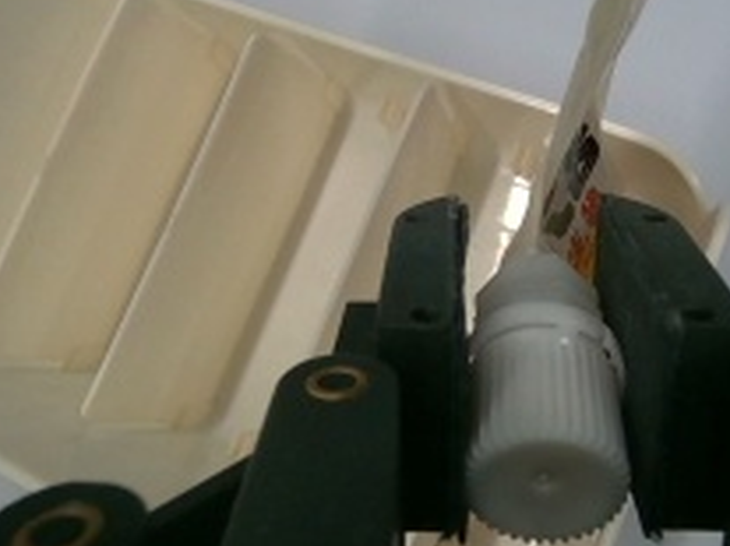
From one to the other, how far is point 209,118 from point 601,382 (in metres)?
0.236

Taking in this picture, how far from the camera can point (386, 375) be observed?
0.251 ft

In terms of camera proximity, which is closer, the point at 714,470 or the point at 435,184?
the point at 714,470

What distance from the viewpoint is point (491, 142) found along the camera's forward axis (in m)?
0.247

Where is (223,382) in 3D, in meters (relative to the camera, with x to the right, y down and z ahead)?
(-0.049, 0.038, 0.284)

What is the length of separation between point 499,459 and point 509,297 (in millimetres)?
23

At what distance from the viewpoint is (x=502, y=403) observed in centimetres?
8.5

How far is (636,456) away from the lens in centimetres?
8.5

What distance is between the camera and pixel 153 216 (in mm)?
296

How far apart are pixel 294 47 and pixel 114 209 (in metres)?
0.088

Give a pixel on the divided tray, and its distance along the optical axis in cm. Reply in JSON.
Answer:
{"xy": [58, 234], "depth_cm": 26.5}

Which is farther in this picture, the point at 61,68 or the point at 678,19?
the point at 61,68

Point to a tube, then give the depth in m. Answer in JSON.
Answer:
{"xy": [551, 378], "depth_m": 0.085}

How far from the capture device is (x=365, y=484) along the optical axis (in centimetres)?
6.2

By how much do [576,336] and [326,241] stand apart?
195mm

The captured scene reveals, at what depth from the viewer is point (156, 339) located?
9.91 inches

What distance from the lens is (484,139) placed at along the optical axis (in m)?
0.246

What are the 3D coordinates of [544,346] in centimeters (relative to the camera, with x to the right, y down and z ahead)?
(2.1, 0.9, 8.8)

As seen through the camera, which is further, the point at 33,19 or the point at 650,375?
the point at 33,19
